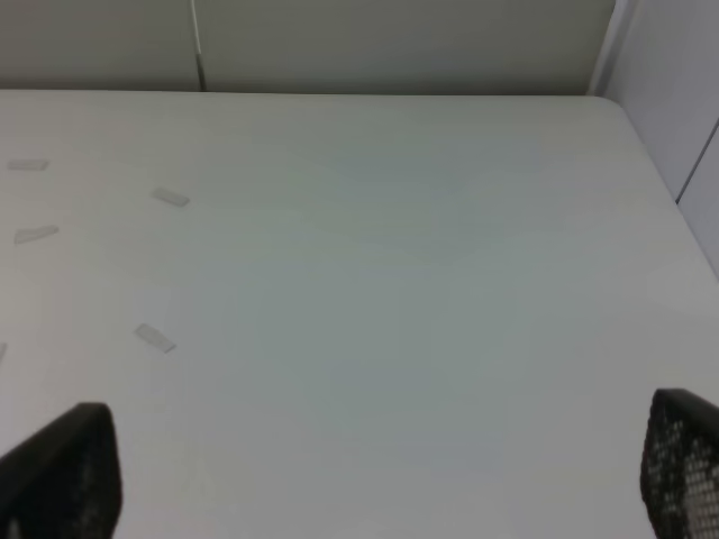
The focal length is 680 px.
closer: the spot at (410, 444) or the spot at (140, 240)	The spot at (410, 444).
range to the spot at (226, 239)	53.1 centimetres.
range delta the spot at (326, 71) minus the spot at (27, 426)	27.5 centimetres.
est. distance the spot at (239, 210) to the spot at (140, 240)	8.0 centimetres.
